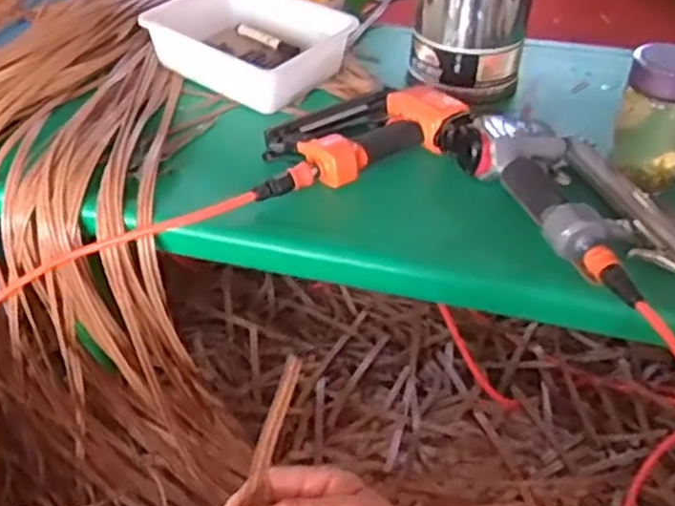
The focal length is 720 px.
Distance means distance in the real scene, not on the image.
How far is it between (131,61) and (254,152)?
0.288 m

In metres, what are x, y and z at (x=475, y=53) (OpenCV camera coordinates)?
(0.185, -0.273, 0.988)

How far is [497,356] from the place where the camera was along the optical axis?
1.317 m

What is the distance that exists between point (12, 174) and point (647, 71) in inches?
28.29

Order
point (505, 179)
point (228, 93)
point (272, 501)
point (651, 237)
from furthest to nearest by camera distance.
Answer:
point (228, 93) > point (505, 179) > point (651, 237) > point (272, 501)

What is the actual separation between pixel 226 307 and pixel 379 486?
427 mm

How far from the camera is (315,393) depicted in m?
1.212

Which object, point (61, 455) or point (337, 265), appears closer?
point (337, 265)

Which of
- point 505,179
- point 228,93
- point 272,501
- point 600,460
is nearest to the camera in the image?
point 272,501

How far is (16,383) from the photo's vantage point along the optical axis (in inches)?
39.80

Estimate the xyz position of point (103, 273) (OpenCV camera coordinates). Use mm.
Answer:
(-270, 23, 810)

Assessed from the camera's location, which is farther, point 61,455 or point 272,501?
point 61,455

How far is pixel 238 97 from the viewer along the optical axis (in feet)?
3.205

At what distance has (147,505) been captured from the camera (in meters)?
1.017

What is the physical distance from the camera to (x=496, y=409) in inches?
47.48

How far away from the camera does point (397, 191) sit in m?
0.868

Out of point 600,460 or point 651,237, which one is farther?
point 600,460

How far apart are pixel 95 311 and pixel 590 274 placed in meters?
0.538

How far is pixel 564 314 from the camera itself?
2.415 feet

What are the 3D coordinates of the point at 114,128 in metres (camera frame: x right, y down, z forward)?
(-0.286, -0.159, 0.882)

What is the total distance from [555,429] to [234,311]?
565 mm

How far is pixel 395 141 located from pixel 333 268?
19.8 cm

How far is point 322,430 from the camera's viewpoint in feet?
3.766
